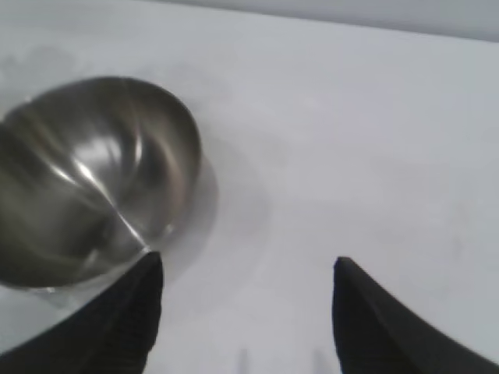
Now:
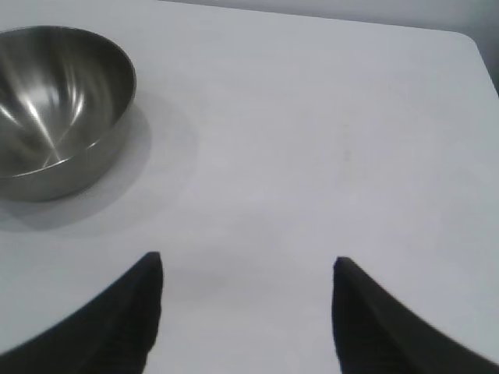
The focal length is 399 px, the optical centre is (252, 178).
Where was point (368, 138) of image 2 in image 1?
[480, 226]
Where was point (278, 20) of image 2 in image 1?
[377, 42]
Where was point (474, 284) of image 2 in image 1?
out of view
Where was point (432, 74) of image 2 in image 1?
out of view
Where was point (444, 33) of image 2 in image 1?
out of view
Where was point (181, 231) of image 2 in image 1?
[241, 338]
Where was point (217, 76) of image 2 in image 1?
[297, 124]
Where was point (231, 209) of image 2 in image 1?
[300, 315]
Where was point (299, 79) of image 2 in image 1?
[396, 130]
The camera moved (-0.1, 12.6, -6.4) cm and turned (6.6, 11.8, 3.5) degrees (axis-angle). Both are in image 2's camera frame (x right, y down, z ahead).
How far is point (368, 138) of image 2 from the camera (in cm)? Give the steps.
Match in image 1: (480, 226)
Lens distortion: small
Without the rotation = (480, 226) rotated by (-6.6, -11.8, -3.5) degrees = (388, 256)
Disparity in y = 256 - 138 = 118 px
Pixels from centre = 256 - 178 = 78 px
Depth = (focal length * move down - pixels from centre * move ahead) / disparity = (399 * 12.6 - 78 * (-6.4)) / 118 = (5027.4 - (-499.2)) / 118 = 5526.6 / 118 = 46.8 cm
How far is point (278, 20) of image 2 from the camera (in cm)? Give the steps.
Match in image 1: (377, 42)
Lens distortion: small
Without the rotation = (377, 42) rotated by (-6.6, -11.8, -3.5) degrees = (282, 91)
Disparity in y = 91 - 20 = 71 px
Pixels from centre = 91 - 178 = -87 px
Depth = (focal length * move down - pixels from centre * move ahead) / disparity = (399 * 12.6 - (-87) * (-6.4)) / 71 = (5027.4 - 556.8) / 71 = 4470.6 / 71 = 63.0 cm
